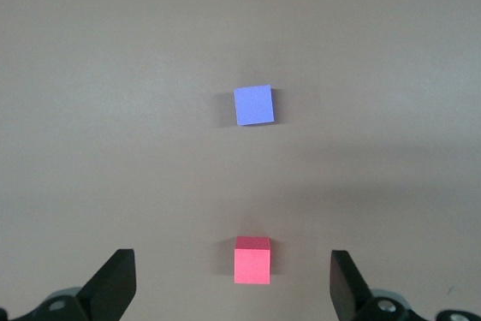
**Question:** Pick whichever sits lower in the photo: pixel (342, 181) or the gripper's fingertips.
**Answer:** The gripper's fingertips

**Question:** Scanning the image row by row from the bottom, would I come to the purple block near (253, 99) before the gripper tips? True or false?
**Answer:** False

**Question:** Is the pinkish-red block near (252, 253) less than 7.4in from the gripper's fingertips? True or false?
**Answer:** False

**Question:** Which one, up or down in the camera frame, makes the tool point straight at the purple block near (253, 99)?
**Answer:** Up

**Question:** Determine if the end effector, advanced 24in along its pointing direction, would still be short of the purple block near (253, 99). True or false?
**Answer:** False

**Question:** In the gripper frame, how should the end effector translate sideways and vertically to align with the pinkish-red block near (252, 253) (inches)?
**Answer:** 0.3in to the right; 6.3in down

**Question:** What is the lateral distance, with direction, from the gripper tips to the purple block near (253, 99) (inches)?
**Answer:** 0.4in to the right

